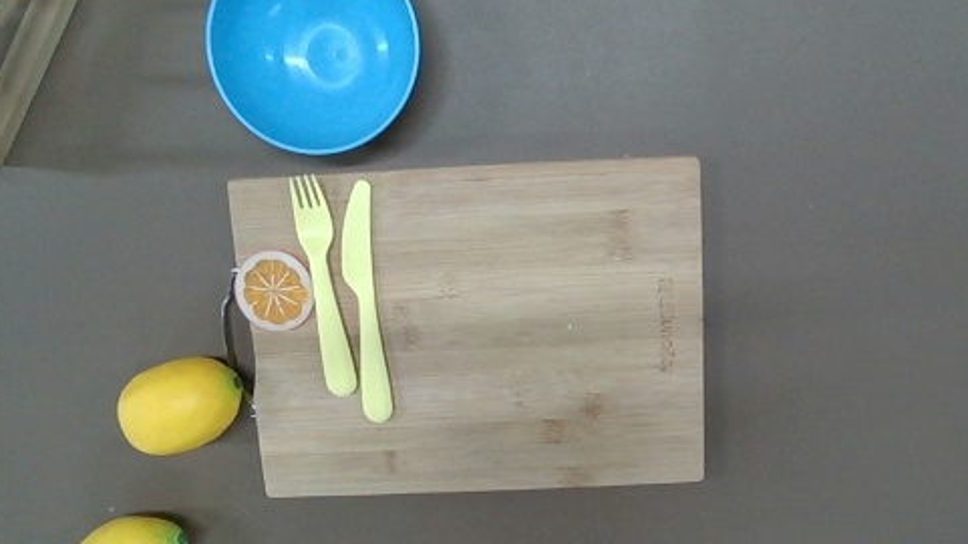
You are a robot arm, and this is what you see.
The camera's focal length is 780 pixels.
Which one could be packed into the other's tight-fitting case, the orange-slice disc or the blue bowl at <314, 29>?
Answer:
the orange-slice disc
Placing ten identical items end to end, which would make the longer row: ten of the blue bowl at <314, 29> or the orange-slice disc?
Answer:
the blue bowl
